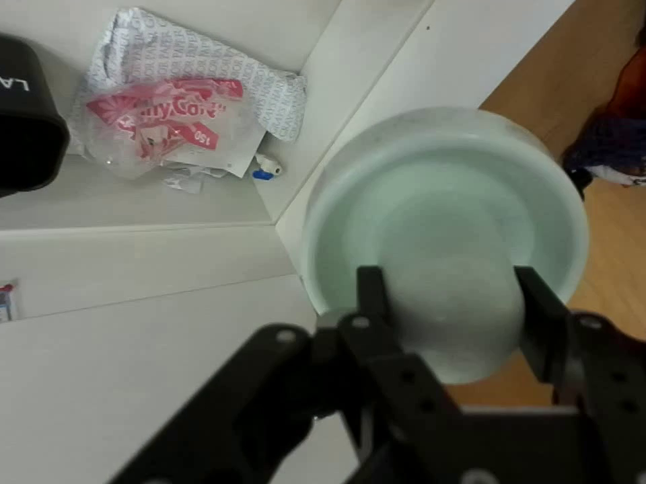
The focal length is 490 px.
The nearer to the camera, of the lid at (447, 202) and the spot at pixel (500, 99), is the lid at (447, 202).
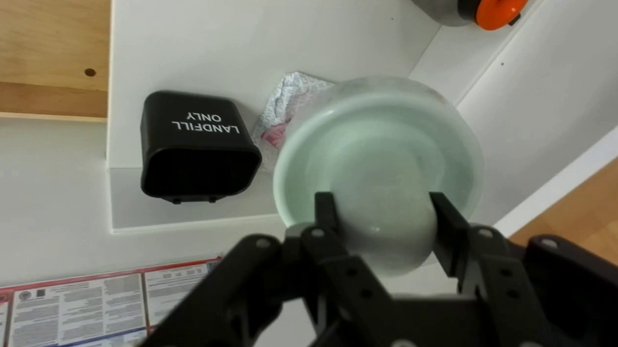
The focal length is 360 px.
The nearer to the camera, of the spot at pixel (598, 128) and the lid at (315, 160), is the lid at (315, 160).
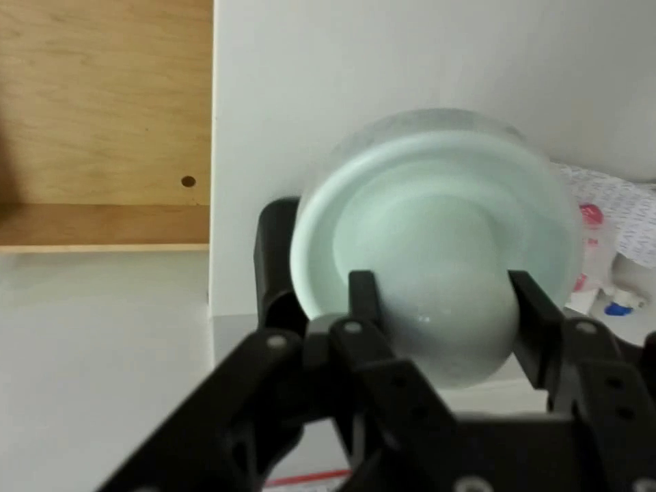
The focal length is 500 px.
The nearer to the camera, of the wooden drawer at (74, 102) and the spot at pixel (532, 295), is the spot at pixel (532, 295).
